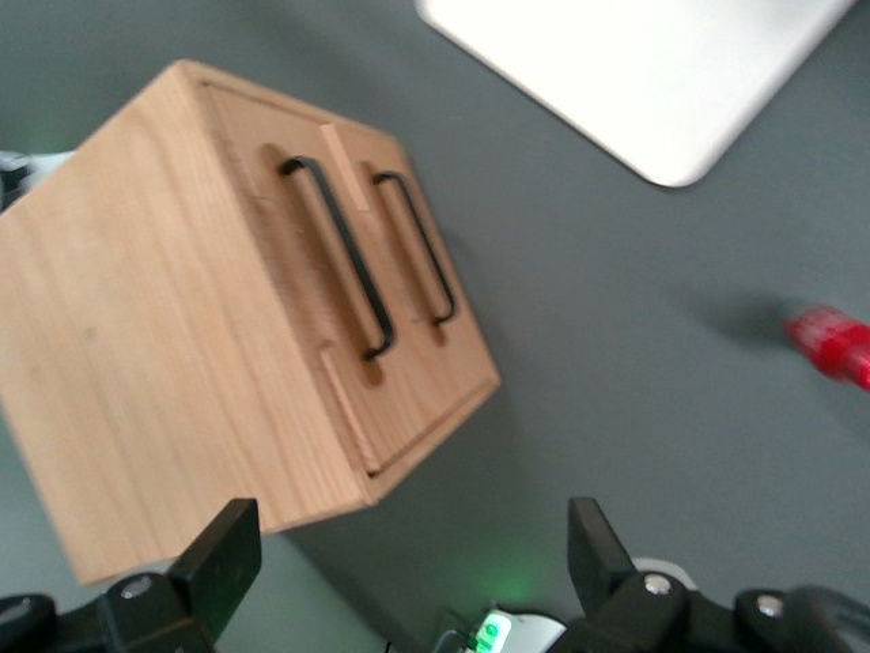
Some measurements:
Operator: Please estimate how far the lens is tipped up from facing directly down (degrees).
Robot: ~25 degrees
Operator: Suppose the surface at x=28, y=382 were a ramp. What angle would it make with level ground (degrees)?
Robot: ~0 degrees
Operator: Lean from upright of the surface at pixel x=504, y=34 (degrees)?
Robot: ~89 degrees
